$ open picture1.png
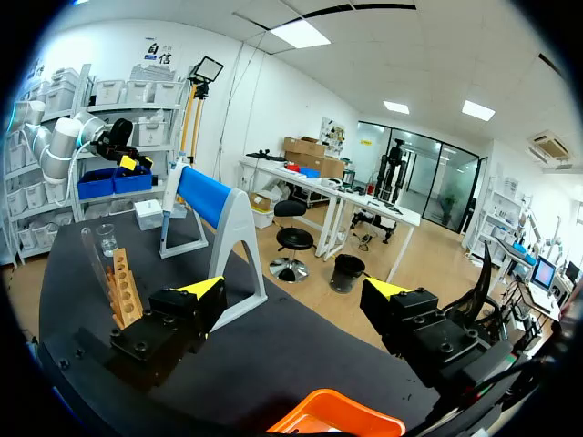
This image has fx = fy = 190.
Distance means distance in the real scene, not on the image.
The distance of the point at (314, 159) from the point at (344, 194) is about 1.66 metres.
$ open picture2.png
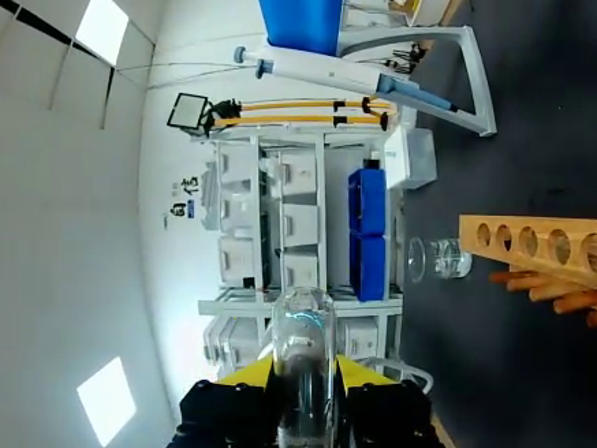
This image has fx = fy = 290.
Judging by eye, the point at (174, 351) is 2.49 metres from the camera.
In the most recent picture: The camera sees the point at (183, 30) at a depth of 2.43 metres.
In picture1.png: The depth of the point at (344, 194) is 1.78 metres.
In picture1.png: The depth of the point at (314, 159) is 3.25 metres.
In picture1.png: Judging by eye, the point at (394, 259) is 2.28 metres from the camera.
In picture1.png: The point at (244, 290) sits 0.43 metres from the camera.
